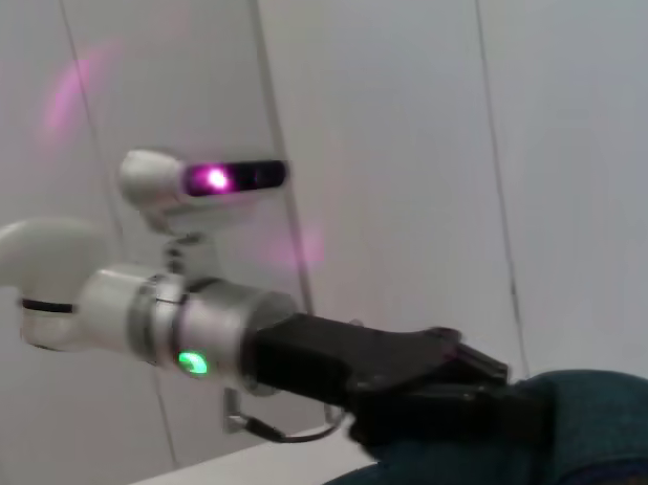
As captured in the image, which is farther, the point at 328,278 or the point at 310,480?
the point at 328,278

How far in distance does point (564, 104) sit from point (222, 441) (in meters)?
1.209

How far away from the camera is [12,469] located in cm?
140.6

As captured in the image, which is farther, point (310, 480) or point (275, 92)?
point (275, 92)

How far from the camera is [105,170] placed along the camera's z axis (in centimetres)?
134.3

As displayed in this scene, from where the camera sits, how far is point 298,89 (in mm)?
1193

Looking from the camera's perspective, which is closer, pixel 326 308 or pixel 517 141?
pixel 517 141

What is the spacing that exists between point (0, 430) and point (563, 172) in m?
1.313

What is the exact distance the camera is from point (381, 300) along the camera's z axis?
1.019m

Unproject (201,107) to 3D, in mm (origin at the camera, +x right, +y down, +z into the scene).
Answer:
(-260, -289, 1363)

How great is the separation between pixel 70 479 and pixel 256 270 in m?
0.620

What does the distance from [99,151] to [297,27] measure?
1.670 feet

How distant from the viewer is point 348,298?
46.61 inches

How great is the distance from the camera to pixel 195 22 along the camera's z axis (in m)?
1.333

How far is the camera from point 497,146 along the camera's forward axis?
0.634 meters

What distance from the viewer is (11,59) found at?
1269 millimetres

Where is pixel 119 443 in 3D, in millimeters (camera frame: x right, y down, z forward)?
(-462, 455, 1447)
